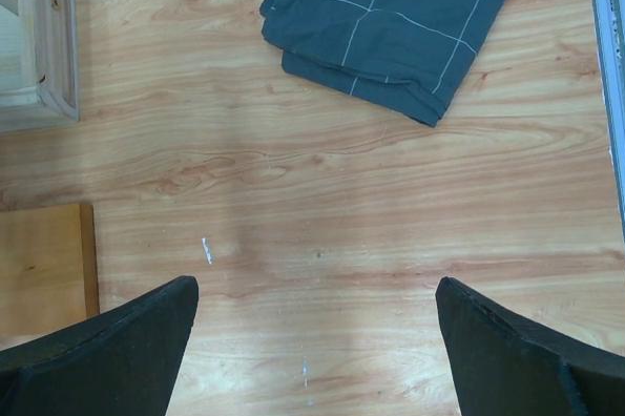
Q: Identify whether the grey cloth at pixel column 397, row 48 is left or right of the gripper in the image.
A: right
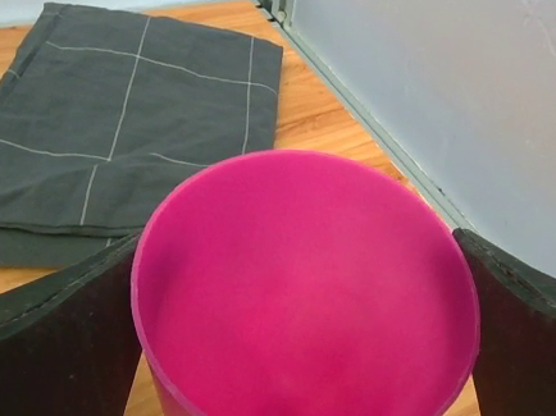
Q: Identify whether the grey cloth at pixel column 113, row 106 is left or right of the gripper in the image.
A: left
